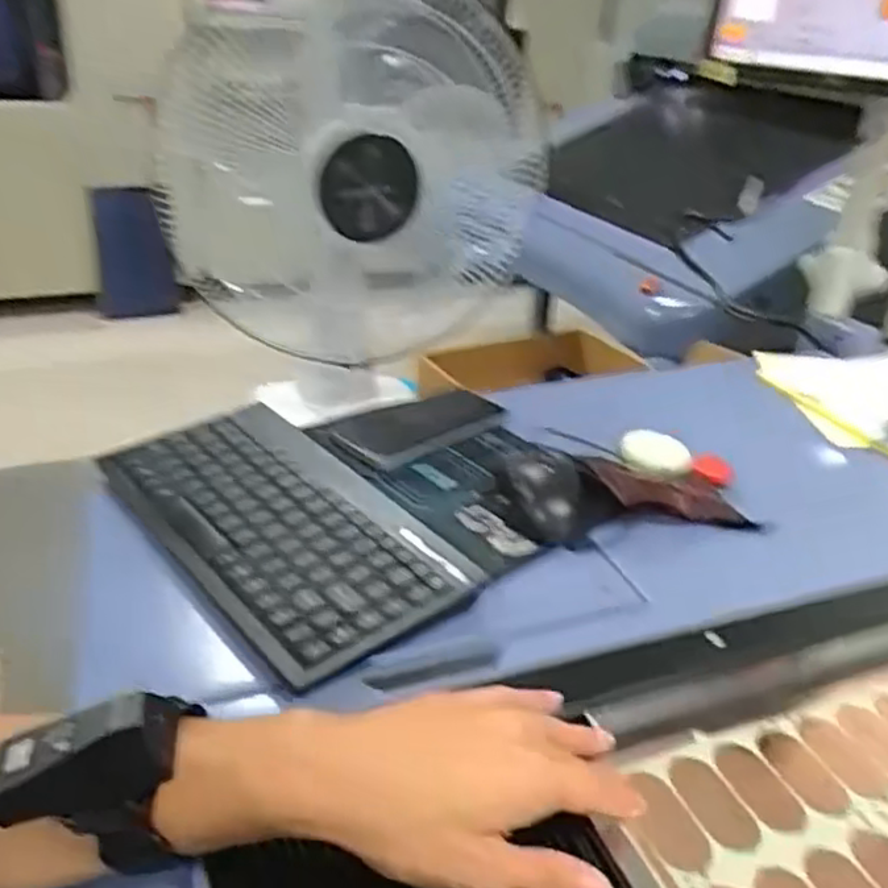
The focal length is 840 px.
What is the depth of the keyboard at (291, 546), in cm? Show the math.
Endpoints: (100, 459), (483, 577)
Physical span ≈ 28.2 cm
Span in pixels = √((483 − 100)² + (577 − 459)²) = 401 px
Depth = focal length × physical span ÷ span in pixels = 840 × 28.2 ÷ 401 = 59.1 cm
